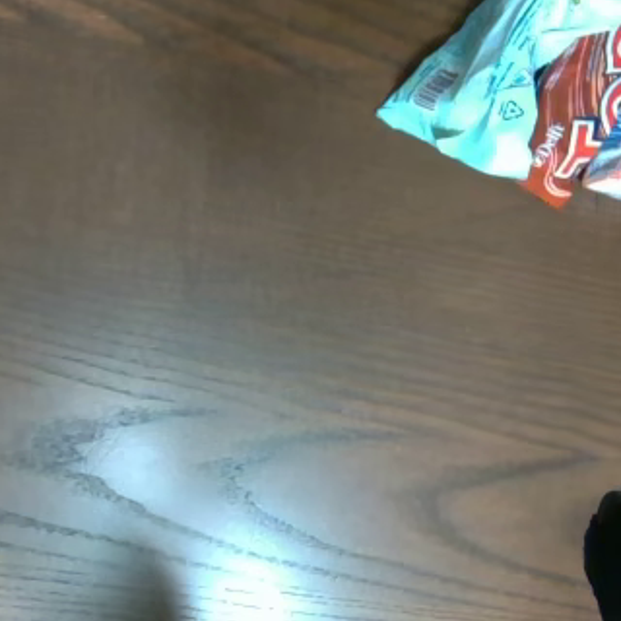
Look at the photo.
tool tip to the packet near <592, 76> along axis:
25.3 cm
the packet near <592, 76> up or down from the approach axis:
Up
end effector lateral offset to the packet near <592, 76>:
Right by 15.0 cm
